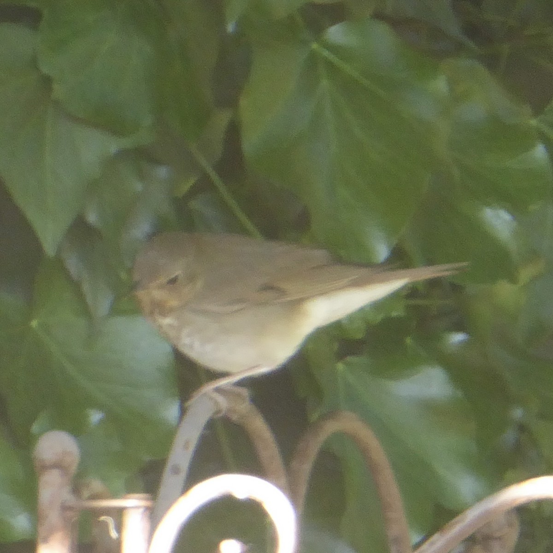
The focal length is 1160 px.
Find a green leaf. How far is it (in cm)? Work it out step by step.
Location: (344, 129)
Edge pixels: (290, 26), (387, 254)
Span in the image = sqrt((387 - 290)^2 + (254 - 26)^2) = 248 px
True span ≈ 11.5 cm
Distance = focal length * true span / span in the image = 1160 * 11.5 / 248 = 53.8 cm
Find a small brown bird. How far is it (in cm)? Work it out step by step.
Location: (251, 296)
Edge pixels: (138, 301), (461, 265)
Span in the image = sqrt((461 - 138)^2 + (301 - 265)^2) = 325 px
True span ≈ 16.7 cm
Distance = focal length * true span / span in the image = 1160 * 16.7 / 325 = 59.6 cm
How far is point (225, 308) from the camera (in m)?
0.61
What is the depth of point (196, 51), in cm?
55.7
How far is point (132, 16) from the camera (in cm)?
53.5
